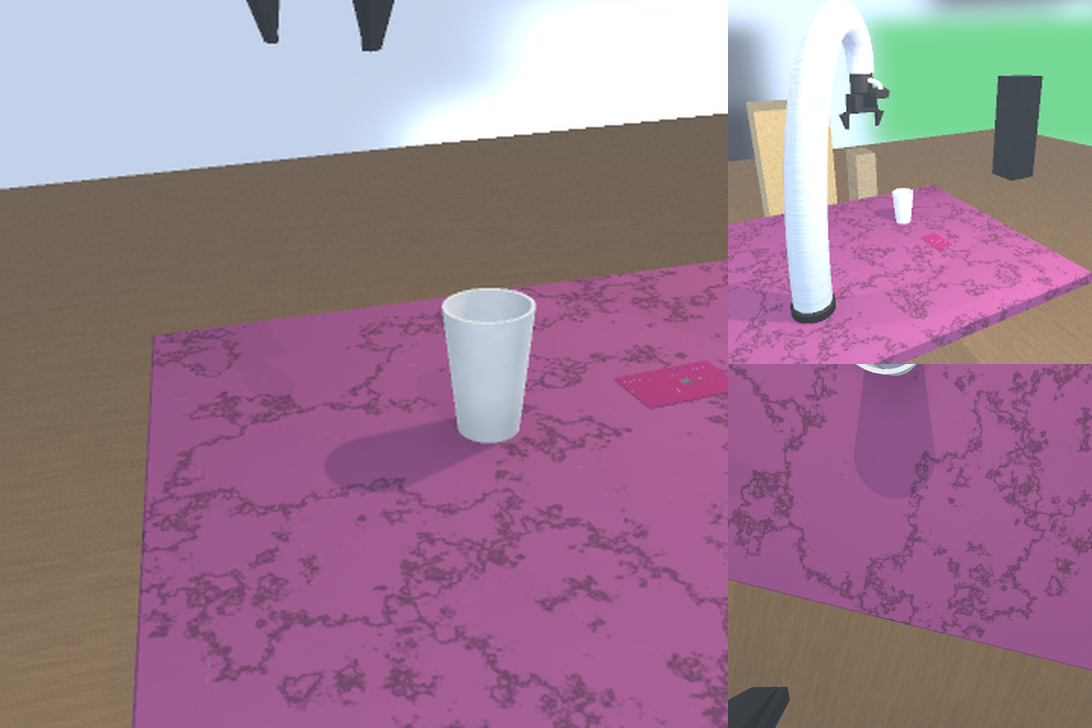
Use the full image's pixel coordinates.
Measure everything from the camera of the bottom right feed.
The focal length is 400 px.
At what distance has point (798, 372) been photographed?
358 mm

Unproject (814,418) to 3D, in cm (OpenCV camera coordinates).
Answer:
(-8.5, -11.5, 36.9)

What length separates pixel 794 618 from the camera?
1316mm

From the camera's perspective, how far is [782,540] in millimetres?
403

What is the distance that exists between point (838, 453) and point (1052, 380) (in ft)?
0.673

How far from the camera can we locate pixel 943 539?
0.398 metres

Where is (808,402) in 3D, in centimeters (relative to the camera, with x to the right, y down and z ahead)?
(-8.9, -12.8, 36.5)

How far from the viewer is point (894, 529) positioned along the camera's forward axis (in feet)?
1.300

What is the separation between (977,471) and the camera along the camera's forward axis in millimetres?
377

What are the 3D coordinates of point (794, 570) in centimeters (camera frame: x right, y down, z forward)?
(-11.5, 2.4, 41.2)

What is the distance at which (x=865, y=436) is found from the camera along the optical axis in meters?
0.372

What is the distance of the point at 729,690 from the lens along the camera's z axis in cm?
140.1

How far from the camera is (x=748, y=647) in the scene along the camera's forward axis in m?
1.351
